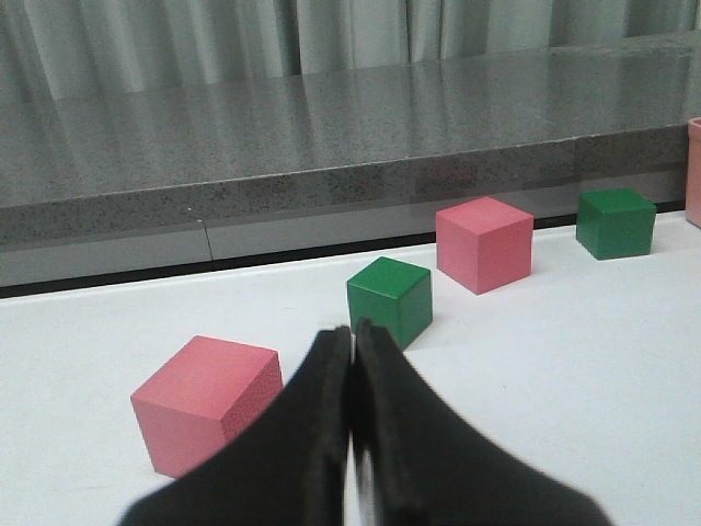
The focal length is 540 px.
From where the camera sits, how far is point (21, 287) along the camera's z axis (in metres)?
0.553

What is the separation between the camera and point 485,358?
0.395 meters

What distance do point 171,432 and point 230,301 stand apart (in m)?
0.207

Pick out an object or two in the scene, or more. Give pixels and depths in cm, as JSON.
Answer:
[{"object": "green cube", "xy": [391, 299], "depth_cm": 39.2}]

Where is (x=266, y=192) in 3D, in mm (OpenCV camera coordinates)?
(-83, -45, 523)

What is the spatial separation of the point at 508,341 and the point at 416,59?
83.4 centimetres

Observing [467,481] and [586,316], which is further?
[586,316]

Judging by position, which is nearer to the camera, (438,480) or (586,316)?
(438,480)

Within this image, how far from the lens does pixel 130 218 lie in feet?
1.713

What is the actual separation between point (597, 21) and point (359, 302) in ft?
3.385

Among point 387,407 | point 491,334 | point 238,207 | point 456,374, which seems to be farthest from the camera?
point 238,207

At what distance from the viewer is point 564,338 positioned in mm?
408

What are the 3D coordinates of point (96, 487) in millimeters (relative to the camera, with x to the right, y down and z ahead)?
(-153, 149, 326)

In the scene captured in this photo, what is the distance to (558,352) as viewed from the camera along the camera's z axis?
1.295 ft

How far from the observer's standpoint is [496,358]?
15.51 inches

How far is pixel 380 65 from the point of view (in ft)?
3.645

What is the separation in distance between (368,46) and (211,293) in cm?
74.8

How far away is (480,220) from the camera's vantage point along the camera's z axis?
467mm
